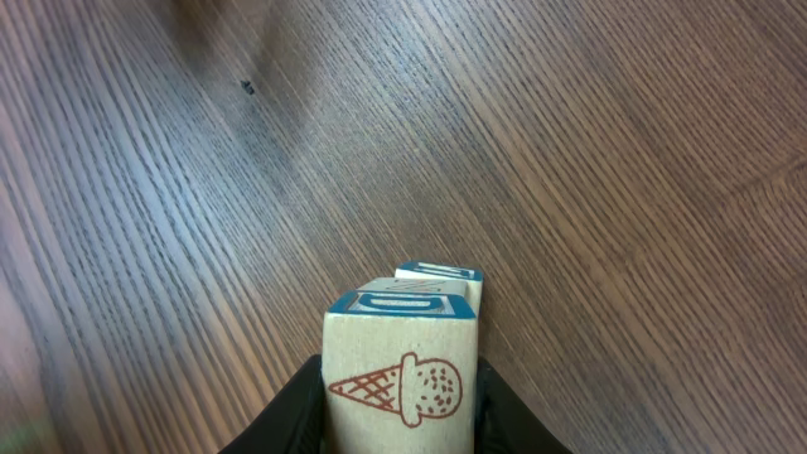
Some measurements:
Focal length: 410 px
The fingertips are 2.9 inches off the table.
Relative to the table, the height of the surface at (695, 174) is 0.0 inches.
